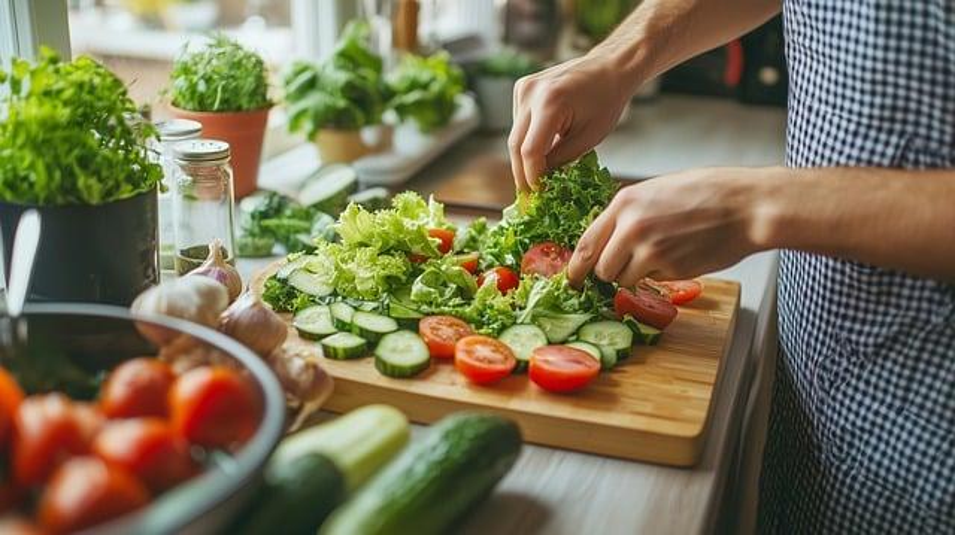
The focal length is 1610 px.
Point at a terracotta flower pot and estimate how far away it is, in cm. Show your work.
Pixel: (236, 139)
Opposite edges: (215, 112), (257, 187)
Apparent span = sqrt((257 - 215)^2 + (187 - 112)^2) = 86 px
Actual span ≈ 9.6 cm
Distance = focal length * actual span / apparent span = 1610 * 9.6 / 86 = 179.7 cm
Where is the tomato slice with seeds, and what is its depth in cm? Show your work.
Pixel: (561, 368)
Opposite edges: (528, 367), (599, 370)
Apparent span = sqrt((599 - 528)^2 + (370 - 367)^2) = 71 px
Actual span ≈ 5.9 cm
Distance = focal length * actual span / apparent span = 1610 * 5.9 / 71 = 133.8 cm
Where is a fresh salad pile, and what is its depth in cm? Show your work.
Pixel: (472, 289)
Opposite edges: (266, 286), (699, 292)
Apparent span = sqrt((699 - 266)^2 + (292 - 286)^2) = 433 px
Actual span ≈ 40.4 cm
Distance = focal length * actual span / apparent span = 1610 * 40.4 / 433 = 150.2 cm
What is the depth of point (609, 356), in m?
1.417
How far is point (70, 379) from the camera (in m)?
1.177
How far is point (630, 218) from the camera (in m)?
1.322
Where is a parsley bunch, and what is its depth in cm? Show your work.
Pixel: (220, 79)
Opposite edges: (170, 81), (267, 78)
Apparent span = sqrt((267 - 170)^2 + (81 - 78)^2) = 97 px
Actual span ≈ 10.6 cm
Distance = focal length * actual span / apparent span = 1610 * 10.6 / 97 = 175.9 cm
